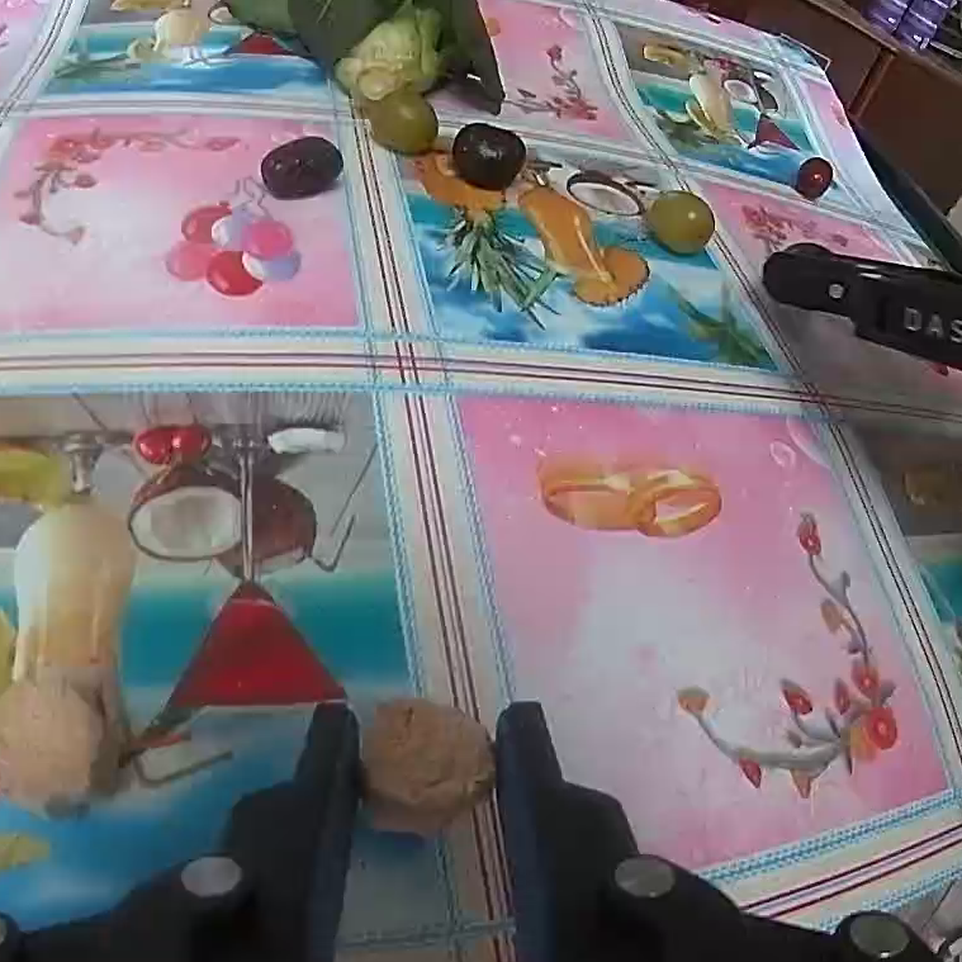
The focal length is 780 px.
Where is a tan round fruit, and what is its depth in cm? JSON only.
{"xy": [426, 766], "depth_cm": 11.2}
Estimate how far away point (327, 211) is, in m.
0.24
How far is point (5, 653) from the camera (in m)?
0.14
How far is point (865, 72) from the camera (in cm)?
101.9
